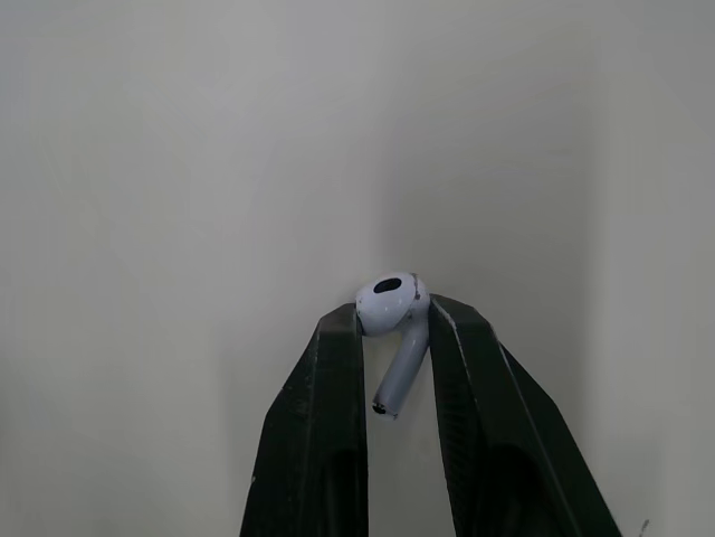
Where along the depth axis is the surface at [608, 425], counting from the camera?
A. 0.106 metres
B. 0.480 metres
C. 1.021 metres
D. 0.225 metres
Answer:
A. 0.106 metres
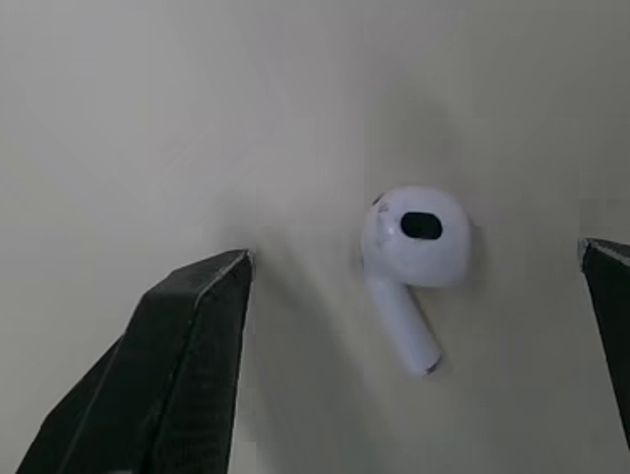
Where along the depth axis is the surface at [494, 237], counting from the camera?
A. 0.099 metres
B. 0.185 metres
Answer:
A. 0.099 metres
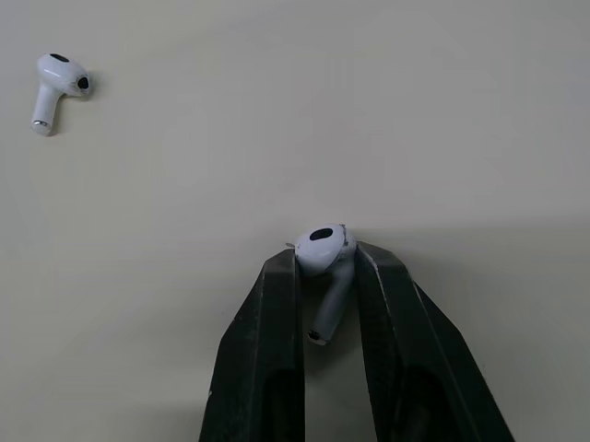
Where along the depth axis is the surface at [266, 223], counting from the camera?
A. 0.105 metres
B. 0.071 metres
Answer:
A. 0.105 metres
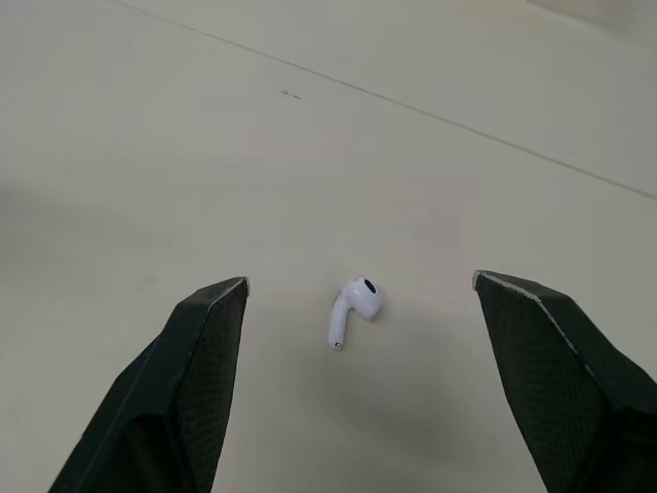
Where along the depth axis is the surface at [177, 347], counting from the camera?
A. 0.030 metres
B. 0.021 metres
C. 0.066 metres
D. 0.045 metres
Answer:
C. 0.066 metres
